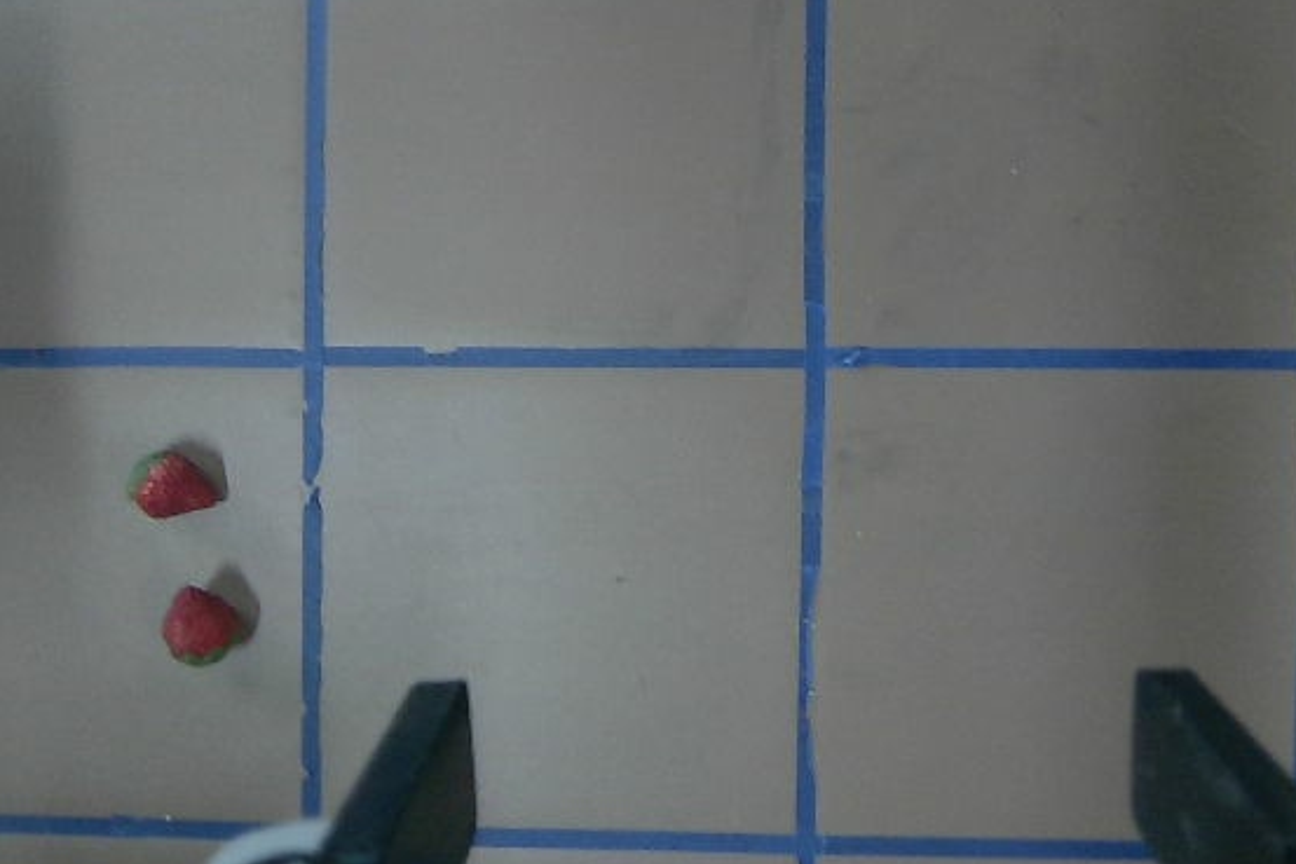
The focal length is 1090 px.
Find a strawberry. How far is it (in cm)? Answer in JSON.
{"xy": [165, 483], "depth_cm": 51.0}
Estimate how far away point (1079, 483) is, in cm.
51.7
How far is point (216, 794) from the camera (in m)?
0.54
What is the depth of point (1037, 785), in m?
0.52
